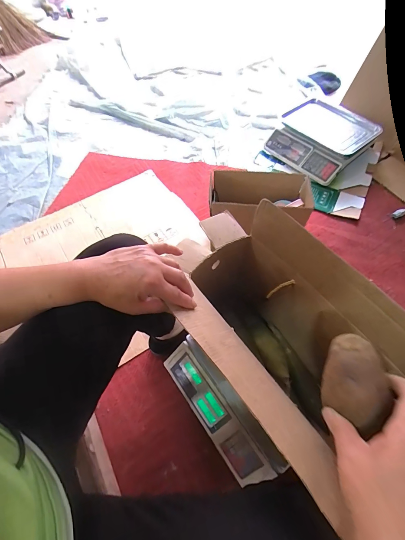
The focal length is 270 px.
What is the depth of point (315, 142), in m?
1.060
